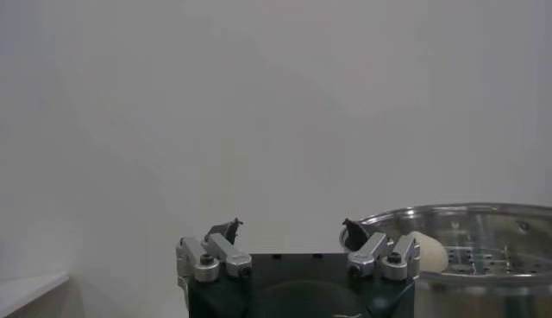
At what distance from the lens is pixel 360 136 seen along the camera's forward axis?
63.1 cm

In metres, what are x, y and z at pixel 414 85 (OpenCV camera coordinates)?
(0.300, -0.162, 0.617)

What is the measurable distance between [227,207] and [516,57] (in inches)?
28.03

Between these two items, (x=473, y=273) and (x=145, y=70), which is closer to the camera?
(x=473, y=273)

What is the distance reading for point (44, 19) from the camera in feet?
1.967

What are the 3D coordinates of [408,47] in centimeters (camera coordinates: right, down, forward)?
(28.3, -24.1, 60.8)

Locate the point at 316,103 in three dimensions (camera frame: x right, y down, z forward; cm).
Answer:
(8.5, -12.5, 62.3)

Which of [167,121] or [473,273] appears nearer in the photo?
[473,273]

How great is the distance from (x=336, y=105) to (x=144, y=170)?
0.453 meters

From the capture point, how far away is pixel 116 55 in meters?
0.610

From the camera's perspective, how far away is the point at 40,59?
1.994ft

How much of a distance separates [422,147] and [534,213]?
0.265m

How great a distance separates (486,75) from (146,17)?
0.747m

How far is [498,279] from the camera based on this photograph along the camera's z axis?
0.228m

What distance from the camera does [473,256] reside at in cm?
43.4

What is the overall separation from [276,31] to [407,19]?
0.921ft

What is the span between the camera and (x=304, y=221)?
65.2 cm

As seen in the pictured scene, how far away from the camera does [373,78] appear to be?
0.616m

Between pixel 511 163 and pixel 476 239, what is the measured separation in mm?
305

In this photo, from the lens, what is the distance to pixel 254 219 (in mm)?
651

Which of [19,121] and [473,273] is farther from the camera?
[19,121]
